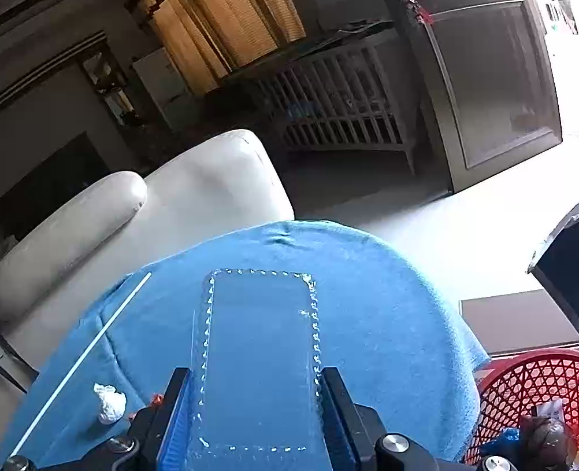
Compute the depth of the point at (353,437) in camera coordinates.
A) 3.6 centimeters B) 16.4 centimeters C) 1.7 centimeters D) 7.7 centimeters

D

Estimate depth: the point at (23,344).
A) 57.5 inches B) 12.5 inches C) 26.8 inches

C

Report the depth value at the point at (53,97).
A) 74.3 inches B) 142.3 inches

B

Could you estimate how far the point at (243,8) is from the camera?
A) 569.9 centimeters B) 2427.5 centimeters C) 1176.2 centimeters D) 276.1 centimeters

D

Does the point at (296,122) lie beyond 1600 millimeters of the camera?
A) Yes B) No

A

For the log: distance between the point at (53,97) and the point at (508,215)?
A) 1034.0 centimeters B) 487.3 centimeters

B

